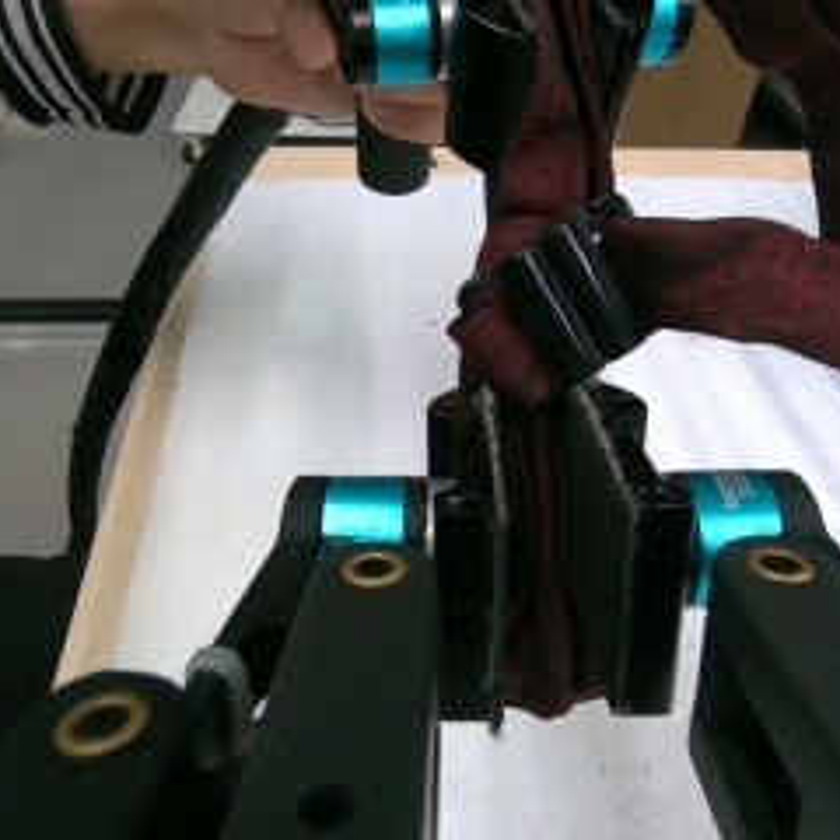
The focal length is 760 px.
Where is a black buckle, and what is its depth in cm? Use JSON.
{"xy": [572, 309], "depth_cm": 9.4}
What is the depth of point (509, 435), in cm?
9.8
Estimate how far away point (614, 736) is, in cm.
21.9
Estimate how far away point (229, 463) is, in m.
0.293
